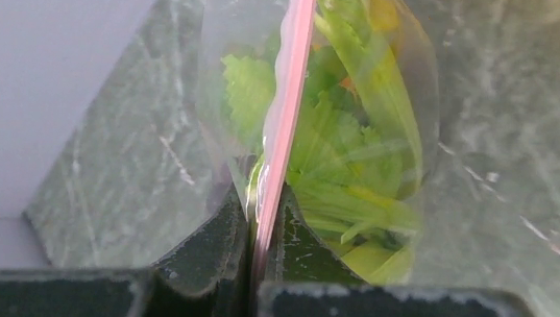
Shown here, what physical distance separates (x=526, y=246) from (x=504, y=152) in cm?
7.6

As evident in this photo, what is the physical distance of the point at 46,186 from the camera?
2.277ft

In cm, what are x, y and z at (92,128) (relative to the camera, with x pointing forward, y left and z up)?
(64.3, 26.8, 4.3)

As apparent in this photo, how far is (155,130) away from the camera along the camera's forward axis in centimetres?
57.5

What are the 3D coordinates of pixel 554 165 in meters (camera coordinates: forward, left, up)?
(0.345, -0.213, -0.005)

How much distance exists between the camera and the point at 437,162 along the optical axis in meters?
0.391

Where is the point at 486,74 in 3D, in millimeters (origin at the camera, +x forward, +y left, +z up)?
(373, -174, 71)

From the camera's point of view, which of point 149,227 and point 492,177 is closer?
point 492,177

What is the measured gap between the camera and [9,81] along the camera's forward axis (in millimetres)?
560

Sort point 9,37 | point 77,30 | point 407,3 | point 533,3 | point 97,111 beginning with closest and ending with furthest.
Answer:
point 533,3 < point 407,3 < point 9,37 < point 77,30 < point 97,111

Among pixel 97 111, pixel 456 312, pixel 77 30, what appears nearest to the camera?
pixel 456 312

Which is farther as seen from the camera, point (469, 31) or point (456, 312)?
point (469, 31)

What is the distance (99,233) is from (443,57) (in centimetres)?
49.1

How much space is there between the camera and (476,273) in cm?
37.1

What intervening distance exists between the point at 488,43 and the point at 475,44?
0.011m

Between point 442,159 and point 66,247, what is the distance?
541 millimetres

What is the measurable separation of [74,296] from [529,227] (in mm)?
385

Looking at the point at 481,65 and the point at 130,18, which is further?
the point at 130,18

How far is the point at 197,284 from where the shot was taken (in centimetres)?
7.1

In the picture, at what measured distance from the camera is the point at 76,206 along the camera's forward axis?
2.137 feet

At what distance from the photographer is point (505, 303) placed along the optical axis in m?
0.033

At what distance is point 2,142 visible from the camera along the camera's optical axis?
61.8 cm

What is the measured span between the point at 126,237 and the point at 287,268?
0.556 metres
